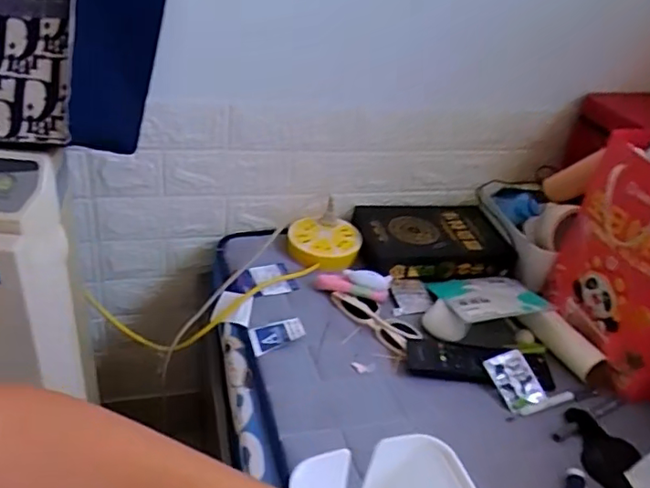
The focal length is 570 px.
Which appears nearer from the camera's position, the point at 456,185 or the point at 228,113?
the point at 228,113

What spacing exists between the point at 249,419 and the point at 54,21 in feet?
1.507

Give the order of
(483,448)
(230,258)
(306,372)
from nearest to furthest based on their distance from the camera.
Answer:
(483,448) < (306,372) < (230,258)

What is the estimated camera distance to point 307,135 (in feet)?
2.991

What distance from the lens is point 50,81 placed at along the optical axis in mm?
546

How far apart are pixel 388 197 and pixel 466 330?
0.997 ft

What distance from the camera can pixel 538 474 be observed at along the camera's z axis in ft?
1.984

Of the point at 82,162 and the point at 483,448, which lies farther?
the point at 82,162

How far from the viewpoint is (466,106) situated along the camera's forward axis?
3.570ft

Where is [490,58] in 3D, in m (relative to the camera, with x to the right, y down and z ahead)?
(0.289, -0.325, 0.993)

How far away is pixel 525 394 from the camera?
2.296ft

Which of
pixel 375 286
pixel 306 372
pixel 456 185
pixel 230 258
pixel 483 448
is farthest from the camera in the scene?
pixel 456 185

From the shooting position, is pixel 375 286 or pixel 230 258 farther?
pixel 230 258

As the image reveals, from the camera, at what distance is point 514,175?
1.035 meters

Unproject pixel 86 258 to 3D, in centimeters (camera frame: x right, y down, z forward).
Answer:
(-38.3, 2.3, 91.1)

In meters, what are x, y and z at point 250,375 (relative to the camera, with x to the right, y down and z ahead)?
(-0.091, 0.159, 0.692)

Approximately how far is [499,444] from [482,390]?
7.5cm

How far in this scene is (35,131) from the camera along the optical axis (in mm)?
543

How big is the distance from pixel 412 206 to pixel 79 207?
1.798ft

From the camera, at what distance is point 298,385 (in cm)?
68.0

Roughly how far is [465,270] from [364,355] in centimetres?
25.8

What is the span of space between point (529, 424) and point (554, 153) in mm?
542

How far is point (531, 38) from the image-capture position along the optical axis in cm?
97.4
